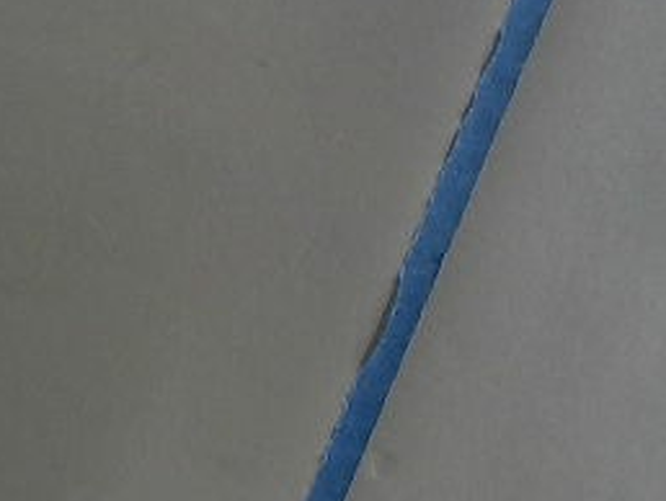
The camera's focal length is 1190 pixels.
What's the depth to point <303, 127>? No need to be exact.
0.32 m
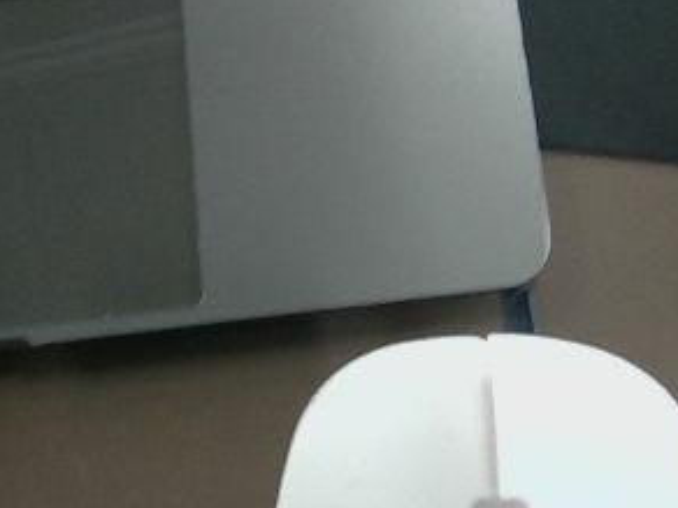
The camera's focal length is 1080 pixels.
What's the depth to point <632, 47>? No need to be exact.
0.28 m
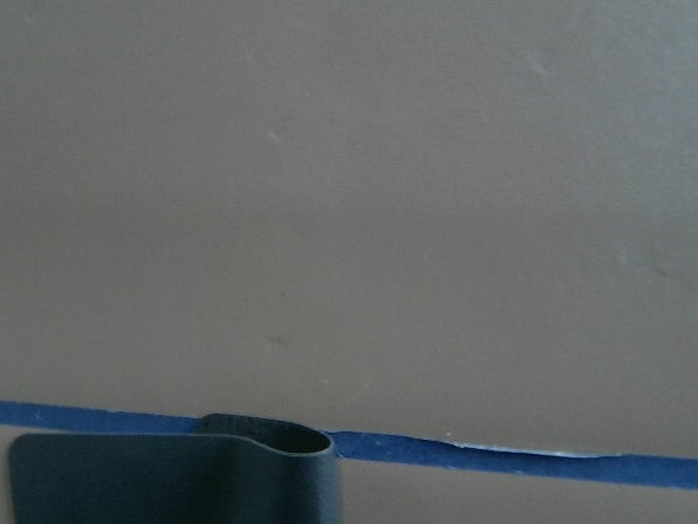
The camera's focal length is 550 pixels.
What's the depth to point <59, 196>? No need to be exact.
0.21 m
